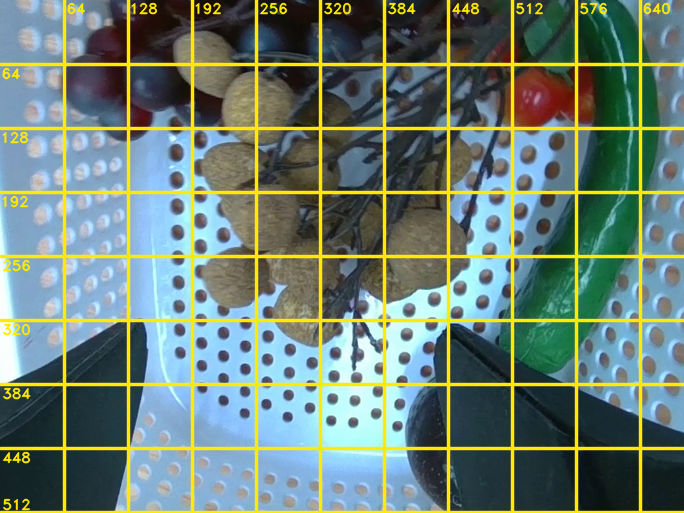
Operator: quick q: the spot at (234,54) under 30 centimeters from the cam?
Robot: Yes
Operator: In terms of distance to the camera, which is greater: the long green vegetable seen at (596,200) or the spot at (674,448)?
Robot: The long green vegetable seen at (596,200)
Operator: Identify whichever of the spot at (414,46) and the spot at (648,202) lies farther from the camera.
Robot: The spot at (648,202)
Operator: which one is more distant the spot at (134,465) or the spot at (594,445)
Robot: The spot at (134,465)
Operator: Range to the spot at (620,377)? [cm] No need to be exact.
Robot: 24 centimeters
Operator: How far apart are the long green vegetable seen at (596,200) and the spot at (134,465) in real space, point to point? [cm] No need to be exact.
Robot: 22 centimeters
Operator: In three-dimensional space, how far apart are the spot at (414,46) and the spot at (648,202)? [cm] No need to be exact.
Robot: 11 centimeters
